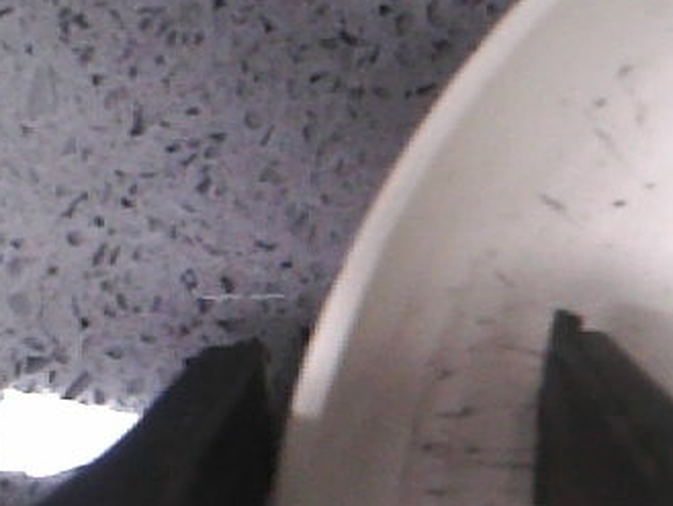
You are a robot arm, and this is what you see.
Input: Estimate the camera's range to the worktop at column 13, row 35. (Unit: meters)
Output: 0.132 m.
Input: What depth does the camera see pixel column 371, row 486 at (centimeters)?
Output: 12.3 cm, roughly.
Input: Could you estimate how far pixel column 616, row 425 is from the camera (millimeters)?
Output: Close to 94 mm.
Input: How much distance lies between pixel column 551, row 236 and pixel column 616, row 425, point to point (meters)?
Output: It comes to 0.036 m.
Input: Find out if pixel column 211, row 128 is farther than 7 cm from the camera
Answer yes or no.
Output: Yes
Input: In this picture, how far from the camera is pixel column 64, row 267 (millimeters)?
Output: It's roughly 131 mm from the lens.
